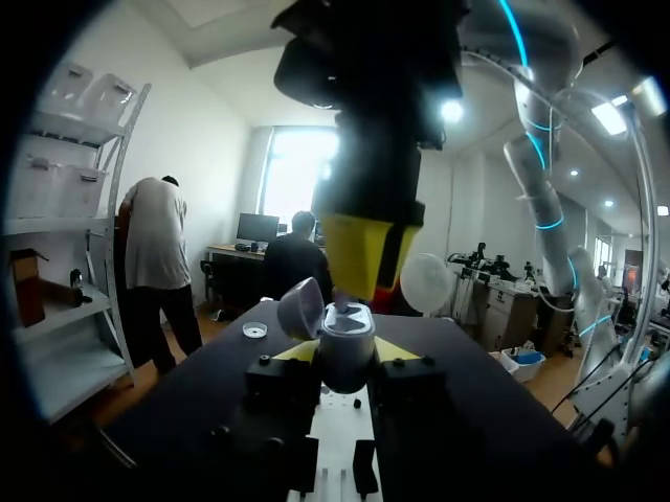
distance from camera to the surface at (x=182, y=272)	89 cm.
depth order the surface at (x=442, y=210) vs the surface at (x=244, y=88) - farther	The surface at (x=442, y=210).
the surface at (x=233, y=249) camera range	221 cm.
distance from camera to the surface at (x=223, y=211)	248 cm.
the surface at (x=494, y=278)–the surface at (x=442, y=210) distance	138 cm.
